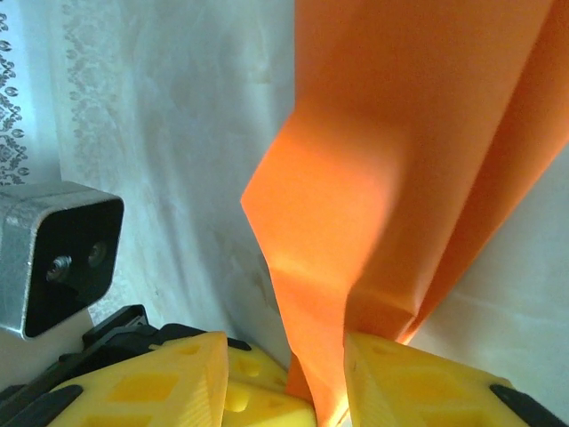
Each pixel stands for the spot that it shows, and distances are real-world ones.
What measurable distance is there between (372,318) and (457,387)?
0.104ft

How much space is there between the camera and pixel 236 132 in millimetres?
142

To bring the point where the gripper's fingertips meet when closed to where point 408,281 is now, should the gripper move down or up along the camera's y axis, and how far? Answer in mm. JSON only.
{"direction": "up", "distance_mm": 19}

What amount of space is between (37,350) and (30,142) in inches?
20.92

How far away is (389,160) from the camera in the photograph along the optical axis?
8.6 centimetres

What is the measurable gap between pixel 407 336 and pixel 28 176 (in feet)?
2.10

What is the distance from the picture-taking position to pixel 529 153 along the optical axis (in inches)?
2.57

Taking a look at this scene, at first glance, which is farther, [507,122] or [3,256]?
[3,256]

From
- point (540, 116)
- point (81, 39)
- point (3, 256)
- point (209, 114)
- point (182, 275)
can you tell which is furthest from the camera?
point (81, 39)

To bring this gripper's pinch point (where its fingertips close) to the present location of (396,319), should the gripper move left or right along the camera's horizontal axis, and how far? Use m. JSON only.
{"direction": "right", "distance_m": 0.028}

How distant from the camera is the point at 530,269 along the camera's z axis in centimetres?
6.8

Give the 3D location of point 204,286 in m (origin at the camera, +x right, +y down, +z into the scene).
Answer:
(-0.042, 0.037, 0.186)

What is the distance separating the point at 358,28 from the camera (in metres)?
0.09

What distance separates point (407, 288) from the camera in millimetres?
87

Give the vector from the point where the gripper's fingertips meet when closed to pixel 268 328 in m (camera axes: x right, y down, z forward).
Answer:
(-0.007, 0.011, 0.051)

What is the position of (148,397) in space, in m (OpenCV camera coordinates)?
(-0.026, 0.034, 0.066)

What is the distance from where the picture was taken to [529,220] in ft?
0.22

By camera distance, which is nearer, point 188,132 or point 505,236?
point 505,236

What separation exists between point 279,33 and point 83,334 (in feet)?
0.47

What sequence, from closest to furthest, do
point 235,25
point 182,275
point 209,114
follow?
point 235,25 → point 209,114 → point 182,275

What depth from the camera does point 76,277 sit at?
12.4 centimetres

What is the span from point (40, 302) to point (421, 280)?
0.376 ft

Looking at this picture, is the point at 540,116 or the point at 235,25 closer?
the point at 540,116

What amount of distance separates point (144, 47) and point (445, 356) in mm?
214

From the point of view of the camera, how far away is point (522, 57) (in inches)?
2.49

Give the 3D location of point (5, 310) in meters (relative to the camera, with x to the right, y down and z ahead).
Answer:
(-0.086, 0.029, 0.107)

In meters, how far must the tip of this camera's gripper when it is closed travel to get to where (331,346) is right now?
0.02
